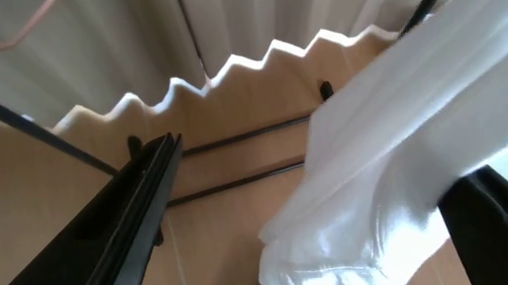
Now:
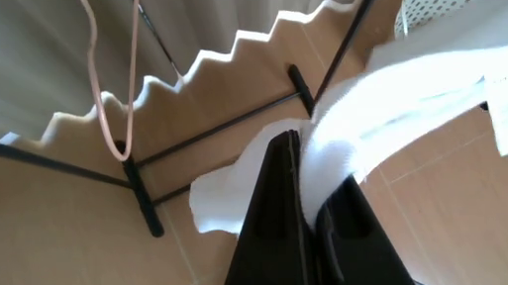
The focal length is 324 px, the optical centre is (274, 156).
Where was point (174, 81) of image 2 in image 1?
[202, 85]
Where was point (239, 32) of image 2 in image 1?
[274, 41]
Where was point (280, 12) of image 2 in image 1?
[321, 30]
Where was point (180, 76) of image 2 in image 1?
[208, 80]
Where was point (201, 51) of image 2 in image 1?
[232, 56]
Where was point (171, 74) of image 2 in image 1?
[200, 77]
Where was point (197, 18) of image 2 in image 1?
[234, 19]
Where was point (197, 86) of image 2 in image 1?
[225, 92]
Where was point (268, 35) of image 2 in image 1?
[304, 50]
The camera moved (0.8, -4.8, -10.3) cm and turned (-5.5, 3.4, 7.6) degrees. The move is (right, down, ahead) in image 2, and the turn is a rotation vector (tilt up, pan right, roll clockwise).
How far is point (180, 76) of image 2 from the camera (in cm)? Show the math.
Match in image 1: (208, 80)
Lens distortion: small
Corrected for the turn = (208, 80) rotated by (5.5, -3.4, -7.6) degrees = (174, 56)
Disparity in y = 56 - 76 = -20 px
Pixels from centre = 56 - 156 = -100 px
Depth = (focal length × move down - pixels from centre × move ahead) / disparity = (324 × (-4.8) - (-100) × (-10.3)) / (-20) = (-1555.2 - 1030) / (-20) = -2585.2 / (-20) = 129.3 cm
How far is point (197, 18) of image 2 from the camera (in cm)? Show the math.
Match in image 1: (234, 19)
Lens distortion: small
Corrected for the turn = (234, 19) rotated by (5.5, -3.4, -7.6) degrees = (191, -13)
Disparity in y = -13 - 18 = -31 px
Pixels from centre = -13 - 156 = -169 px
Depth = (focal length × move down - pixels from centre × move ahead) / disparity = (324 × (-4.8) - (-169) × (-10.3)) / (-31) = (-1555.2 - 1740.7) / (-31) = -3295.9 / (-31) = 106.3 cm
